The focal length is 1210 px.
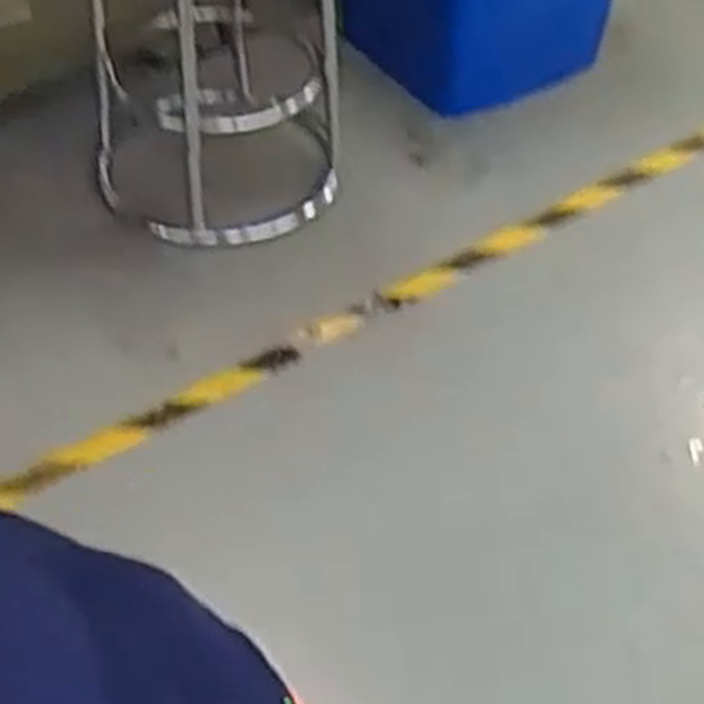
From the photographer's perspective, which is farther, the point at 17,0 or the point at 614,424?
the point at 17,0

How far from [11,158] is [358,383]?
704mm

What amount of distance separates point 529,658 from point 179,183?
91.6 centimetres

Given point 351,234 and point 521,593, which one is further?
point 351,234

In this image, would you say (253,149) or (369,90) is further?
(369,90)

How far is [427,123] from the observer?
79.81 inches

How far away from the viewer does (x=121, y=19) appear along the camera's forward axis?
1.924 m

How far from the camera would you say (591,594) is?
1.364 metres

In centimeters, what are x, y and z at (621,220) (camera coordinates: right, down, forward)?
(42.9, -20.9, 189.6)

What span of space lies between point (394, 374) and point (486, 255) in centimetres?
30.8

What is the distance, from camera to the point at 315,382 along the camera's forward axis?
1.618 metres

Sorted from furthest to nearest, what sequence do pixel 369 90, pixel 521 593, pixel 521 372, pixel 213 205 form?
pixel 369 90 → pixel 213 205 → pixel 521 372 → pixel 521 593

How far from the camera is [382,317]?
1700mm

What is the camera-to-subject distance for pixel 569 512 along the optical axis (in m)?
1.423

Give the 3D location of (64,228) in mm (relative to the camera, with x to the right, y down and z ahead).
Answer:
(-440, -190, 1869)

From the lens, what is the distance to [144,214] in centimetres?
184.5

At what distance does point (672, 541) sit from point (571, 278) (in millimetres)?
491

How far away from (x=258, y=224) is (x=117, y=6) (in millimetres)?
407

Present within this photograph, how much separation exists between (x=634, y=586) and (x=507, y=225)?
0.706 meters

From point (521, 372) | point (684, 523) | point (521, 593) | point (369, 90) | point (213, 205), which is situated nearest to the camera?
point (521, 593)

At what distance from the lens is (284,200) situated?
73.89 inches

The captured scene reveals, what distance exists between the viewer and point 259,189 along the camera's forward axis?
1859mm

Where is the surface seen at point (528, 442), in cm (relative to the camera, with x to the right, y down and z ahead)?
(22.4, 11.5, 153.3)
